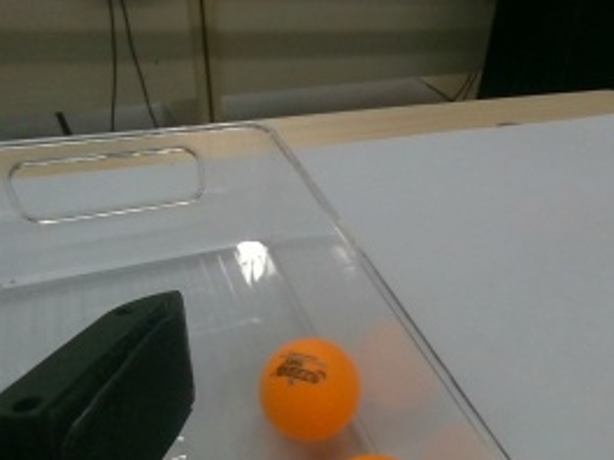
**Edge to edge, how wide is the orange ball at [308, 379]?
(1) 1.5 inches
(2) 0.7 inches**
(1) 1.5 inches

